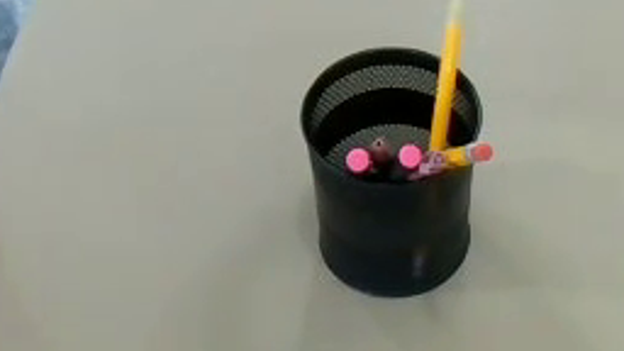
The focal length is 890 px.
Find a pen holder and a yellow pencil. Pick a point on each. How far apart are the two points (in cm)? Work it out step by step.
Pen holder: pixel (391, 232), depth: about 40.7 cm
Yellow pencil: pixel (447, 81), depth: about 37.7 cm
Gap across the image: about 6.9 cm
Depth gap = 40.7 - 37.7 = 3.0 cm
Total distance = sqrt(gap across the image^2 + depth gap^2) = sqrt(6.9^2 + 3.0^2) = 7.5 cm
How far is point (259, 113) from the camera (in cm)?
53.4
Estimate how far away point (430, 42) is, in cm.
54.7
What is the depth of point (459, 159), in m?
0.352
